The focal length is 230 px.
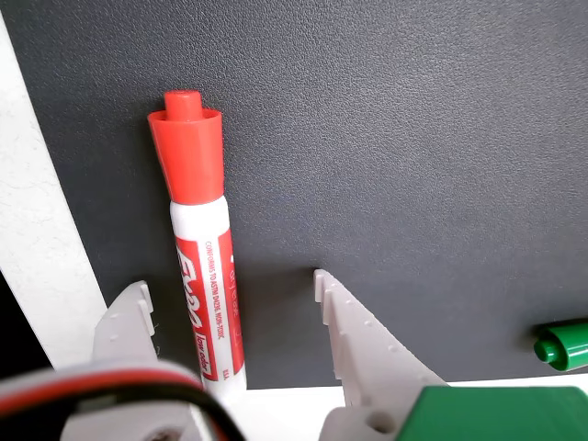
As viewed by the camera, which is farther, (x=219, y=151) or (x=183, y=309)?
(x=183, y=309)

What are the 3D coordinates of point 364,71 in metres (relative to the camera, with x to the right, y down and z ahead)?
(0.027, -0.052, 0.079)

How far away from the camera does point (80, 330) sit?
0.131 metres

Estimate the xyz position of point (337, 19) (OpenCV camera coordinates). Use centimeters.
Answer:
(1.7, -6.6, 7.4)

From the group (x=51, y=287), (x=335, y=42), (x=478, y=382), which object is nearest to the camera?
(x=335, y=42)

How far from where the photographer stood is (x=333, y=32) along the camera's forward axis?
7.5 cm

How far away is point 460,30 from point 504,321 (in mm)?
162

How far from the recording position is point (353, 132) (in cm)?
8.7

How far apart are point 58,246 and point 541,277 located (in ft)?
0.833

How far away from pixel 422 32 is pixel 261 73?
0.186 feet

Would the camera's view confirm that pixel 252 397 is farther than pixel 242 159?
Yes

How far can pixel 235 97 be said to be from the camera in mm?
82

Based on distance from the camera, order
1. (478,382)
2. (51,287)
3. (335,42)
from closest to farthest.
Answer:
(335,42), (51,287), (478,382)

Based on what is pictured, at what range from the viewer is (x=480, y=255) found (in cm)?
11.7

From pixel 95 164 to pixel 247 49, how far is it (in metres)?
0.076

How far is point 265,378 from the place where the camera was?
0.152m

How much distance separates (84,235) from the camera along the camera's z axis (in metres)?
0.105

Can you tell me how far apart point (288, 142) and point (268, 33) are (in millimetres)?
35

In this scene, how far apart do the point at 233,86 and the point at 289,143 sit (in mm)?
28

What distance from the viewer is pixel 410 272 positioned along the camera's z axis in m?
0.119

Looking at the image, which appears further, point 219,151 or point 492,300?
point 492,300

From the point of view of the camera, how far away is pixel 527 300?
0.133 m

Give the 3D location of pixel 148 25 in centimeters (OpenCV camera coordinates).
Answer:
(-4.6, -6.5, 7.4)
